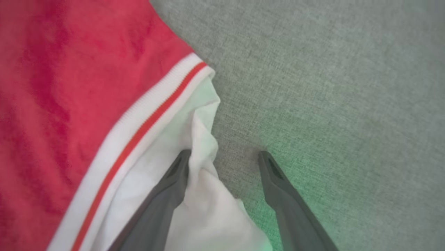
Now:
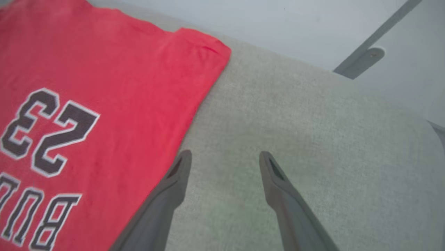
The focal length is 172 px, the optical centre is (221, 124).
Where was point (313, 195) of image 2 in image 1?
[400, 221]
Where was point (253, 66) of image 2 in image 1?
out of view
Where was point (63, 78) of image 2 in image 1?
out of view
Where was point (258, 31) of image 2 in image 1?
out of view
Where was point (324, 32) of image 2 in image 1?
out of view
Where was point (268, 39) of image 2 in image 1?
out of view
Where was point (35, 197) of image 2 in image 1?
out of view
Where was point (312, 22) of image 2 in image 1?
out of view
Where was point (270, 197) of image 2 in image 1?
on the gripper
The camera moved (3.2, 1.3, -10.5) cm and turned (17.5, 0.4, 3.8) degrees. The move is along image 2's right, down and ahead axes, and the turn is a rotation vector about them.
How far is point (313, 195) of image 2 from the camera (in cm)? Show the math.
Same point in image 1: (400, 221)
Lens distortion: too large to triangulate
Depth by eye ≈ 20.0 cm
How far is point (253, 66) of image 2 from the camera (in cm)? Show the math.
Same point in image 1: out of view, so can't triangulate
Depth by eye ≈ 23.9 cm
